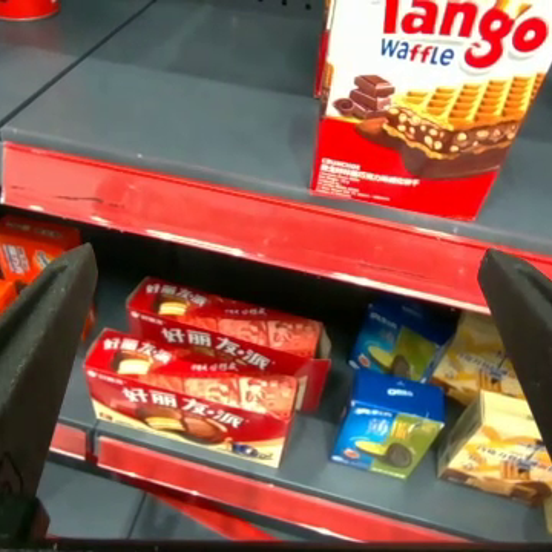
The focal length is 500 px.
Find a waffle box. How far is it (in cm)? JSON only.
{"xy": [439, 62], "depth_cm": 23.1}
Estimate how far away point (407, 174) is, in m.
0.274
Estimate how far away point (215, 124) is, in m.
0.338
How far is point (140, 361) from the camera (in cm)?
55.7
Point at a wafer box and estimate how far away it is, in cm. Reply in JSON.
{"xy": [269, 339], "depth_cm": 59.1}
